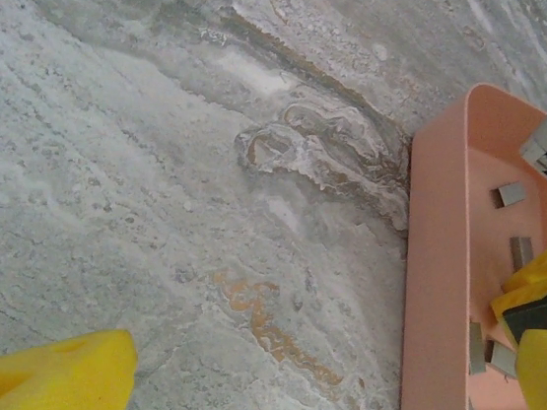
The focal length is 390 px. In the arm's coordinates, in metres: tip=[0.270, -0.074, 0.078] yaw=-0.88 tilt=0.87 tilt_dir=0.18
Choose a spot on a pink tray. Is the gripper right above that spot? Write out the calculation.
Pink tray: at (465, 154)
Where the gripper would land: (238, 339)
Error right in the picture ≈ 0.082 m
Error up in the picture ≈ 0.077 m
Picture right, in the arm's axes = (cos(yaw), sin(yaw)) = (cos(-0.88), sin(-0.88)) = (0.637, -0.771)
Picture up, in the arm's axes = (-sin(yaw), cos(yaw)) = (0.771, 0.637)
Move = error right × picture right + error up × picture up = 0.082 × (0.637, -0.771) + 0.077 × (0.771, 0.637) = (0.112, -0.014) m
Goal = tip + move = (0.270, -0.074) + (0.112, -0.014) = (0.382, -0.088) m
Distance to move = √(0.112² + (-0.014)²) = 0.113 m
Lined up (within 0.02 m)? 0.113 ≥ 0.02, so no
